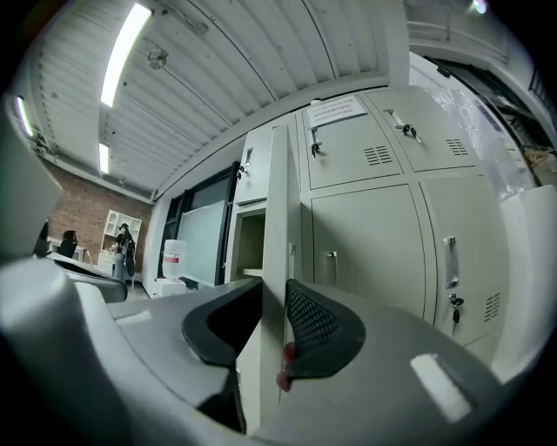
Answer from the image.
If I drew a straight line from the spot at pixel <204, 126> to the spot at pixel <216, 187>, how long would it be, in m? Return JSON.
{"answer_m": 1.02}
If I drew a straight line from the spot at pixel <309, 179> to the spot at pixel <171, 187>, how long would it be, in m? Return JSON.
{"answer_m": 3.52}
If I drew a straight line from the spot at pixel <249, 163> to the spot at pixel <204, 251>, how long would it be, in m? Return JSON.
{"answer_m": 1.75}
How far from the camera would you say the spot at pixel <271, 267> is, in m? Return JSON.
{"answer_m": 0.11}
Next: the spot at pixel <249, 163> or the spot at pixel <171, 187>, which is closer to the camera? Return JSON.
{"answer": "spot at pixel <249, 163>"}
